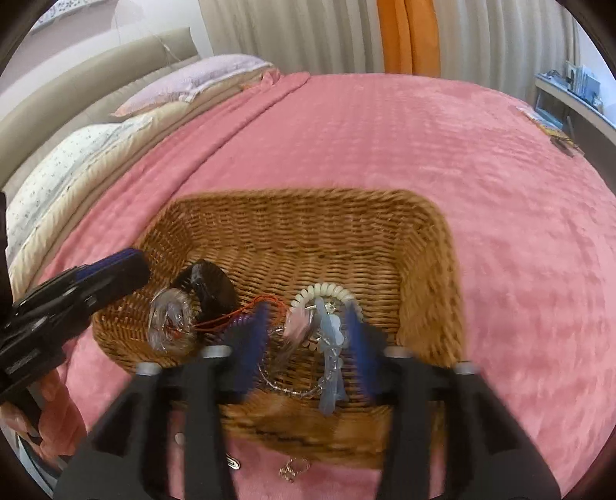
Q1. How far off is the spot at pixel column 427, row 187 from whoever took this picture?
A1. 26.3 centimetres

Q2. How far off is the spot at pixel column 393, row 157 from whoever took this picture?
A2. 32.2 centimetres

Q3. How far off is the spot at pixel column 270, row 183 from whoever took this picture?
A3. 32.7 centimetres

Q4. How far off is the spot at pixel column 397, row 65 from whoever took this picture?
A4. 122.0 centimetres

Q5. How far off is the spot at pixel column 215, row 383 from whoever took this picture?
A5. 6.3 centimetres

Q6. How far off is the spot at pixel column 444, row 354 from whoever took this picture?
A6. 10.0 centimetres

